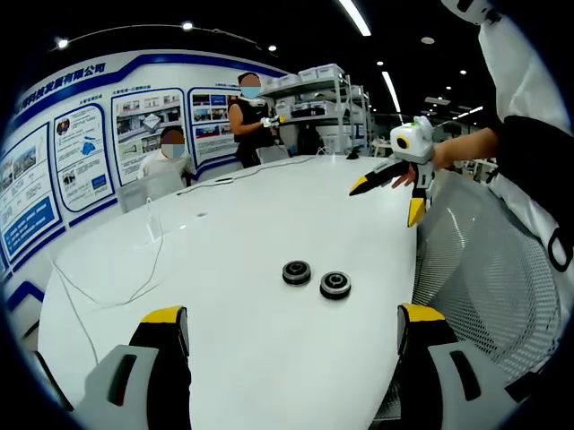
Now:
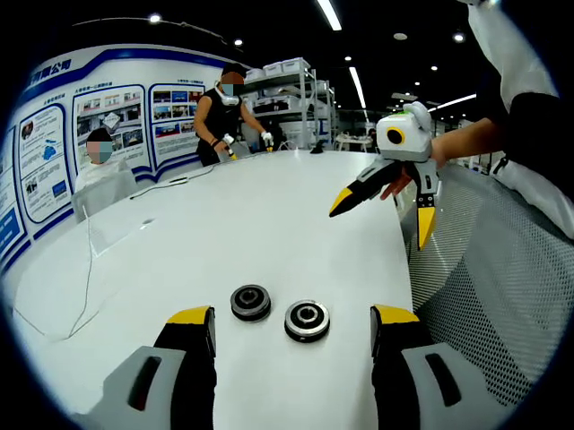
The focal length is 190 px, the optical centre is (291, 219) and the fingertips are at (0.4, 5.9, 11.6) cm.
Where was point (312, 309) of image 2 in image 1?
[340, 276]
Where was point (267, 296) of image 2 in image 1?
[309, 268]
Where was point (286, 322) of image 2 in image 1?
[321, 284]
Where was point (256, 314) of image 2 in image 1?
[300, 279]
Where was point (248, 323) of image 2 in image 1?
[294, 286]
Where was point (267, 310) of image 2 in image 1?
[308, 277]
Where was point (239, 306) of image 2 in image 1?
[289, 273]
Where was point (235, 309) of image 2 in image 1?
[285, 275]
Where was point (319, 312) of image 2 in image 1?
[344, 278]
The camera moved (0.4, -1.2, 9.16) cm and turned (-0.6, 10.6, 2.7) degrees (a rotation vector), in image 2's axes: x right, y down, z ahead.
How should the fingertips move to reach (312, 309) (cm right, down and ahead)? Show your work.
Same point in image 1: (340, 276)
Lens distortion: too large to triangulate
Depth by eye ≈ 16.4 cm
Right of the camera ≈ 2.0 cm
Down from the camera ≈ 8.5 cm
From the fingertips = (right, down, depth) - fingertips = (2.0, 8.5, 16.4) - (0.4, 5.9, 11.6) = (1.6, 2.6, 4.8) cm
Is that point where the fingertips would close? no
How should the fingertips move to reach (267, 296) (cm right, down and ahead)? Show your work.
Same point in image 1: (309, 268)
Lens distortion: too large to triangulate
Depth by eye ≈ 18.4 cm
Right of the camera ≈ -2.4 cm
Down from the camera ≈ 8.0 cm
From the fingertips = (right, down, depth) - fingertips = (-2.4, 8.0, 18.4) - (0.4, 5.9, 11.6) = (-2.8, 2.1, 6.8) cm
Is that point where the fingertips would close? no
